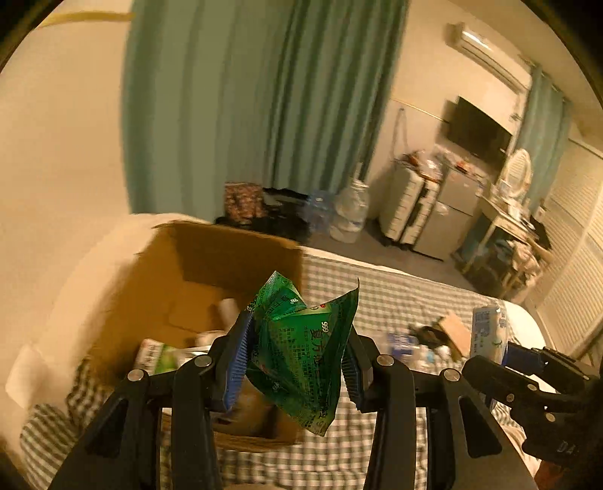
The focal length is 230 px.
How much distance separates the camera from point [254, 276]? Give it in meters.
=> 0.38
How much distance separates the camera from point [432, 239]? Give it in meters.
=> 1.61
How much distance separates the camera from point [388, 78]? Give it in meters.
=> 1.26
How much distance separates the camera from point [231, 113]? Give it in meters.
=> 1.02
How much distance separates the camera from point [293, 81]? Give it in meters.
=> 1.42
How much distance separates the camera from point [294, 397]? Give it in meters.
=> 0.09
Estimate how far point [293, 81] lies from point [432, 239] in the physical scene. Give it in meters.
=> 1.66
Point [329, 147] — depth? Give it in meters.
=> 1.77
